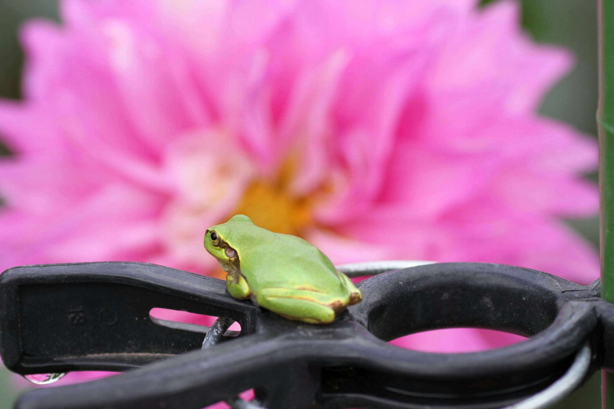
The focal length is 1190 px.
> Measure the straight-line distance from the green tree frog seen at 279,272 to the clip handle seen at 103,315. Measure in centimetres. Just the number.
3.0
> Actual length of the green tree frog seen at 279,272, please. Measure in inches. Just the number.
1.1
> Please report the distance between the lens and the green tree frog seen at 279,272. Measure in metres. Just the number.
0.198
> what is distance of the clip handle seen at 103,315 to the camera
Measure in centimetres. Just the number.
19.9
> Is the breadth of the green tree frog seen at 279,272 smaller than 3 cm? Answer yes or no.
Yes.
